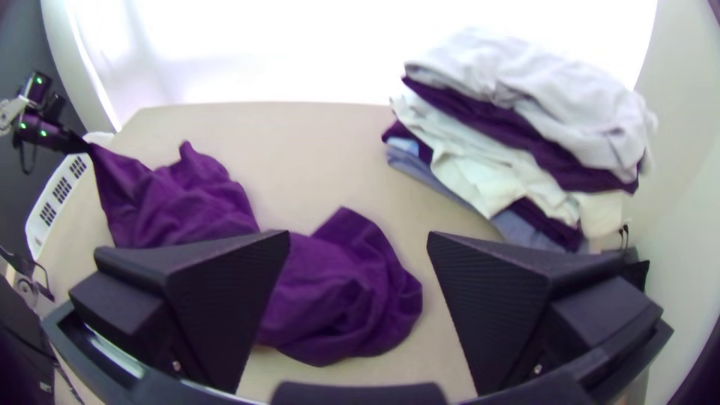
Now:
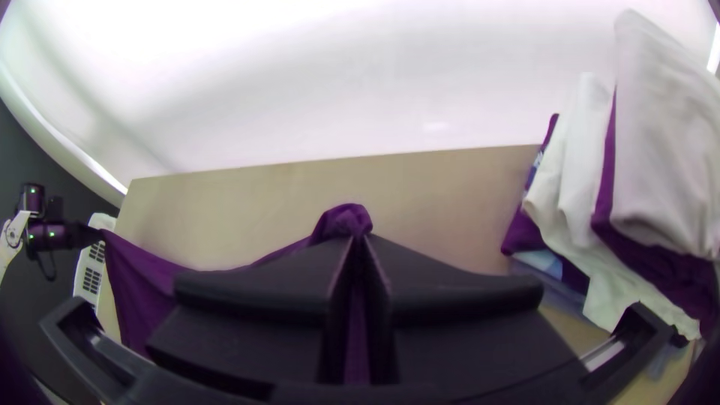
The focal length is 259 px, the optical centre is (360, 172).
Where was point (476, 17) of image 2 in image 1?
[394, 29]
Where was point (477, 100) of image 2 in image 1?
[391, 79]
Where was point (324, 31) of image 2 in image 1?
[315, 24]
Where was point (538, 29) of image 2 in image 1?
[431, 38]
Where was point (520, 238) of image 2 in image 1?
[390, 128]
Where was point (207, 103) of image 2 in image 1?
[231, 52]
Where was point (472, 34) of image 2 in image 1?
[391, 38]
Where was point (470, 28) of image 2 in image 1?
[390, 34]
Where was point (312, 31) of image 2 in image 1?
[309, 23]
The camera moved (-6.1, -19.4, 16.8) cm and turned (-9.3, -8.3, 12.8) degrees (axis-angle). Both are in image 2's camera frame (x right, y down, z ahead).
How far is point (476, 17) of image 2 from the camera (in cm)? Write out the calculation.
In image 1: (394, 29)
Lens distortion: too large to triangulate
Depth by eye ≈ 20.0 cm
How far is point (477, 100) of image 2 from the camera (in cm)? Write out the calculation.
In image 1: (391, 79)
Lens distortion: too large to triangulate
Depth by eye ≈ 27.7 cm
